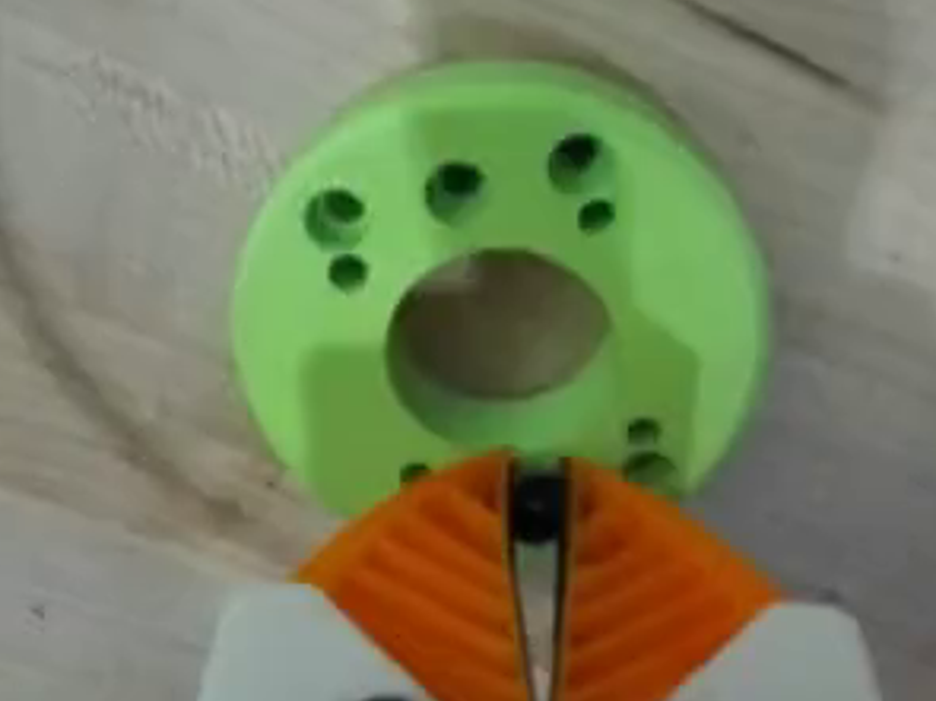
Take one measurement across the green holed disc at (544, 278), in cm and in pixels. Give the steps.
Actual size ≈ 8.4 cm
Edges: (233, 300), (762, 264)
Size in the image = √((762 - 233)² + (300 - 264)²) = 530 px
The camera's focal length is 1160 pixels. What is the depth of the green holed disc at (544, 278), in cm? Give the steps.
Distance from the camera = focal length × actual size / size in the image = 1160 × 8.4 / 530 = 18.4 cm
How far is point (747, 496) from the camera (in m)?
0.23
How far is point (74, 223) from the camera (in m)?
0.20
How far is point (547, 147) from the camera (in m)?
0.17
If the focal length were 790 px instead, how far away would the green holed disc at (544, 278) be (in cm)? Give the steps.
Distance from the camera = focal length × actual size / size in the image = 790 × 8.4 / 530 = 12.5 cm
